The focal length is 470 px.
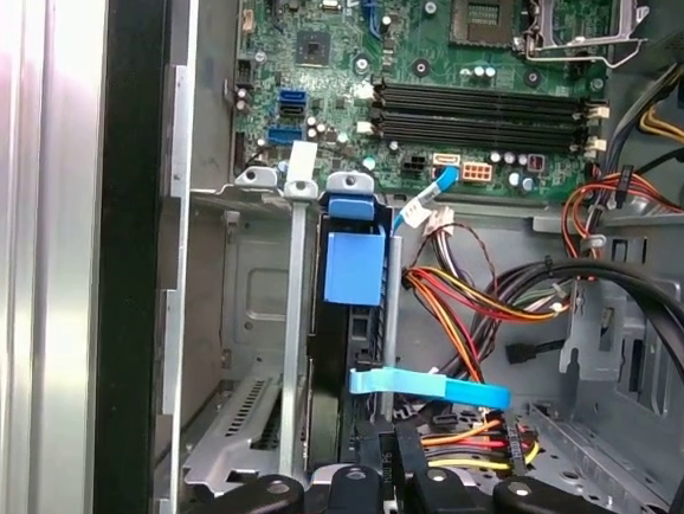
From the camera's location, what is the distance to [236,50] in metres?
0.314

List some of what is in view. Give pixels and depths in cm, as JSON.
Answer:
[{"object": "disk", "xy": [354, 270], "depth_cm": 17.6}]

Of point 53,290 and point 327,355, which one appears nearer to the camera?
point 327,355

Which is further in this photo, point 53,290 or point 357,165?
point 53,290

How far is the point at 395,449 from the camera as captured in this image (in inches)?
5.32

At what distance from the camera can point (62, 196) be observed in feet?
1.102

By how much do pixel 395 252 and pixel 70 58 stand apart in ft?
0.953

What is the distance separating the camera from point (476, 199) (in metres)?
0.329

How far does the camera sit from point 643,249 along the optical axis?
0.872 ft

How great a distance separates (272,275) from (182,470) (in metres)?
0.164

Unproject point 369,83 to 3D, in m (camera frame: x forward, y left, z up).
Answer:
(0.316, -0.019, 0.117)

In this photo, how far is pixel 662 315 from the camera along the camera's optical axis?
22.8cm

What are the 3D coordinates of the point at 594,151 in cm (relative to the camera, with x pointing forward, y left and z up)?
(31.6, -17.4, 7.3)

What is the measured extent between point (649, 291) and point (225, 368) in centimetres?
26.9

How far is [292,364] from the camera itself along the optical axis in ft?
0.590

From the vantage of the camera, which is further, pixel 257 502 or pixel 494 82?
pixel 494 82

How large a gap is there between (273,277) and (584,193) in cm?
21.6

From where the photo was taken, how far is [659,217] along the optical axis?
0.242 meters
